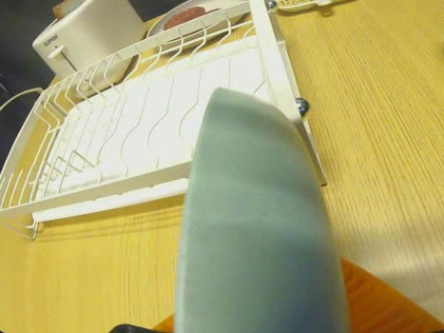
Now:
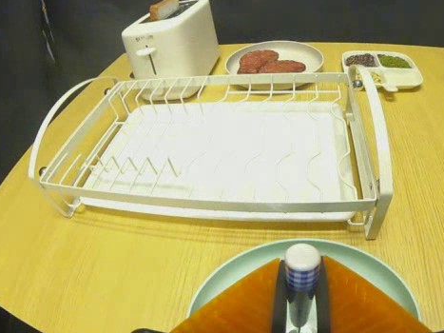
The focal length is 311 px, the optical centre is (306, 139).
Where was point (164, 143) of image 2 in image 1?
[97, 133]
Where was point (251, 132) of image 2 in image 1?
[177, 94]
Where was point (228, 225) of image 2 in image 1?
[158, 203]
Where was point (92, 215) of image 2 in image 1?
[54, 230]
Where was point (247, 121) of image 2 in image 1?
[173, 84]
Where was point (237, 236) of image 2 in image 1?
[168, 214]
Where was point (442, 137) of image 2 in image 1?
[397, 41]
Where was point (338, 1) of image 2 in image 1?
out of view
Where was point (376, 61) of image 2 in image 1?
out of view
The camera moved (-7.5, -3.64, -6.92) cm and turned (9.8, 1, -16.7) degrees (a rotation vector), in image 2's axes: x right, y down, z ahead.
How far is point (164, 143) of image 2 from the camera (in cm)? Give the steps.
Same point in image 1: (97, 133)
Lens distortion: too large to triangulate
Depth by eye ≈ 41.9 cm
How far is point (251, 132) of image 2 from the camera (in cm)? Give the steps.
Same point in image 1: (177, 94)
Lens distortion: too large to triangulate
Depth by eye ≈ 44.5 cm
